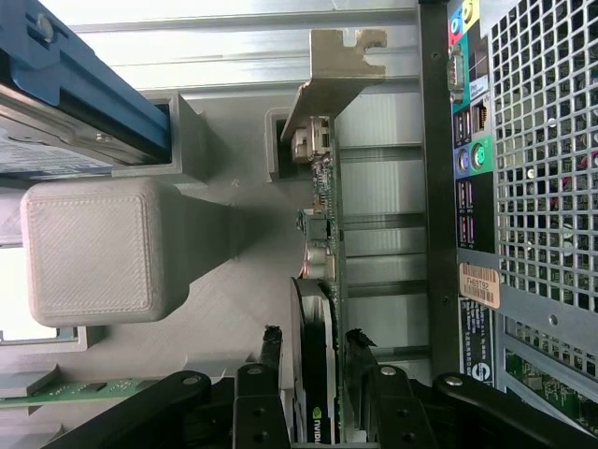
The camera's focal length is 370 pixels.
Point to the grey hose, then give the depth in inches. I'd need a view that shows the grey hose, and this one doesn't.
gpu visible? Yes
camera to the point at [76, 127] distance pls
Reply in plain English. I'd estimate 4.3 inches.
